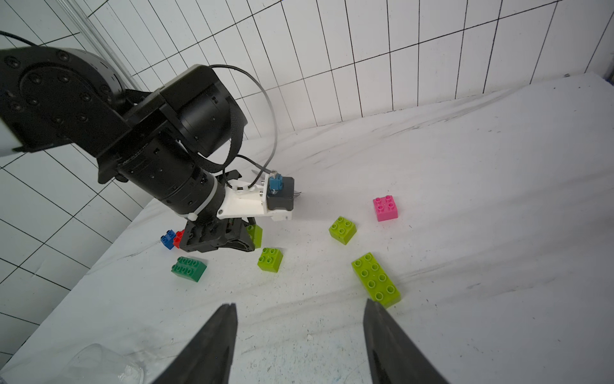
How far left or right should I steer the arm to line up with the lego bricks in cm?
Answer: Right by 9.9 centimetres
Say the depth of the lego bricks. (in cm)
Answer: 28.1 centimetres
